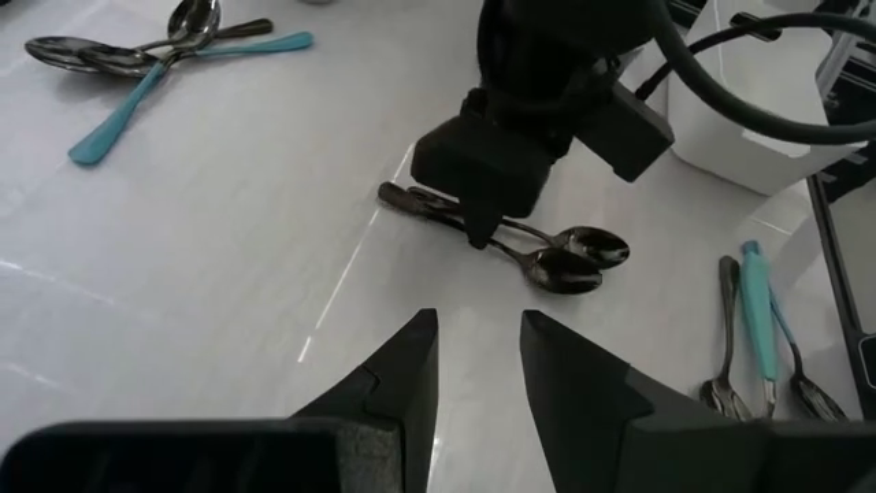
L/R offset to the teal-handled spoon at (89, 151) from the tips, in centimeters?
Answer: 24 centimeters left
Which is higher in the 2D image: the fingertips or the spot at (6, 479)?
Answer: the fingertips
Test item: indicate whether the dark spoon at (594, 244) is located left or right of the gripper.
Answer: right
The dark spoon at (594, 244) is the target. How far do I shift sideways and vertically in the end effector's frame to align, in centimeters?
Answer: 10 centimeters right; 5 centimeters down
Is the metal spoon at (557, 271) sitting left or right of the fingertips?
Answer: right
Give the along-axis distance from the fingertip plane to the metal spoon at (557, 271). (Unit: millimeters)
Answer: 190 millimeters
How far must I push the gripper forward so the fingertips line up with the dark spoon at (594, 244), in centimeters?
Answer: 21 centimeters
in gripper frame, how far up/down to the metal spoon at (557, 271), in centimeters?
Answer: 6 centimeters down
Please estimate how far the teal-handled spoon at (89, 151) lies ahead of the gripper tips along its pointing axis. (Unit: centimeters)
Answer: 19 centimeters
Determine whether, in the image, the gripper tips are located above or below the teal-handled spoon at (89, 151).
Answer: below
